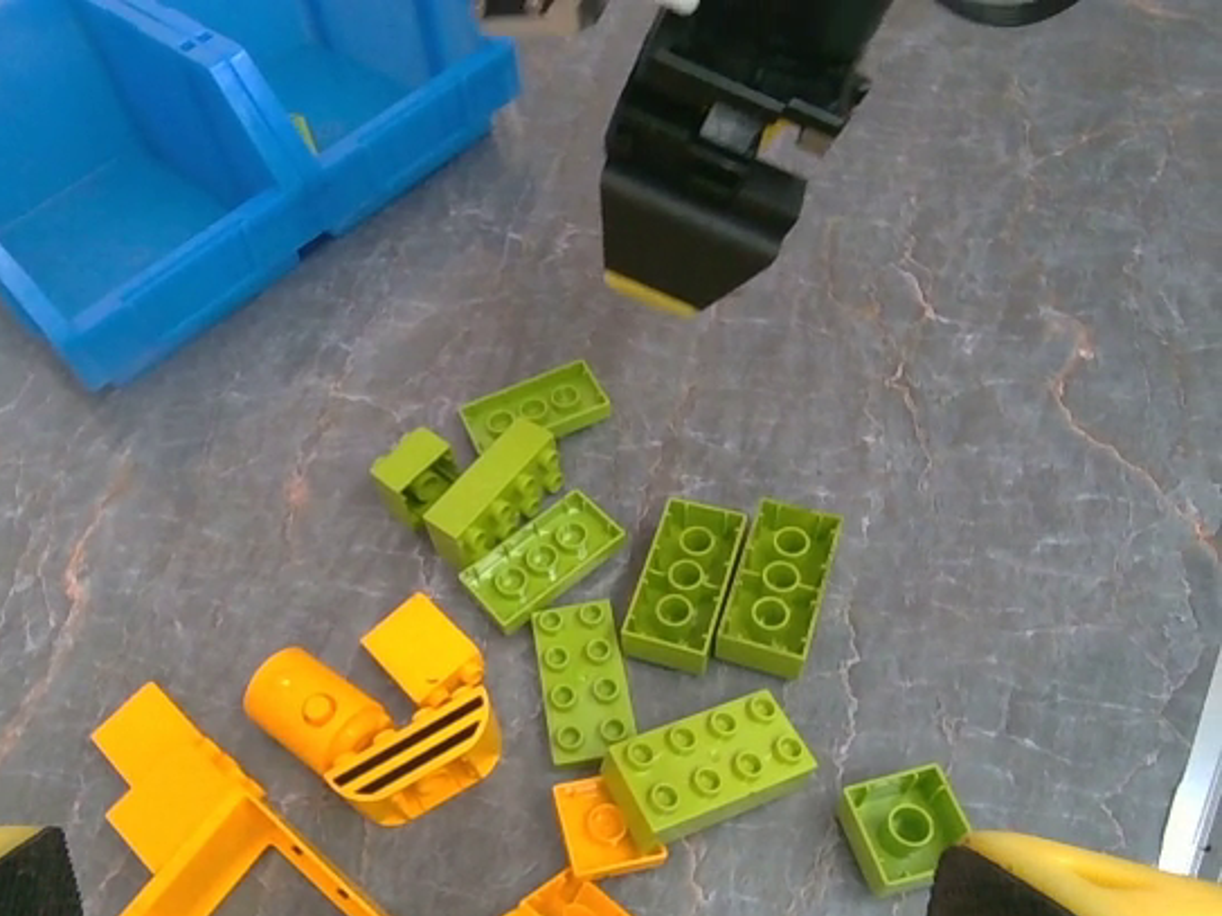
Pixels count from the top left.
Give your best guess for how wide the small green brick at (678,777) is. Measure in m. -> 0.033 metres
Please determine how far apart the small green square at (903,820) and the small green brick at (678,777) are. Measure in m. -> 0.073 metres
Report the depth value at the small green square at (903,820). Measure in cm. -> 28.3 centimetres
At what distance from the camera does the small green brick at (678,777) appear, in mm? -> 288 millimetres
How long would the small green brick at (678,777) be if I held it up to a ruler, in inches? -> 2.6 inches
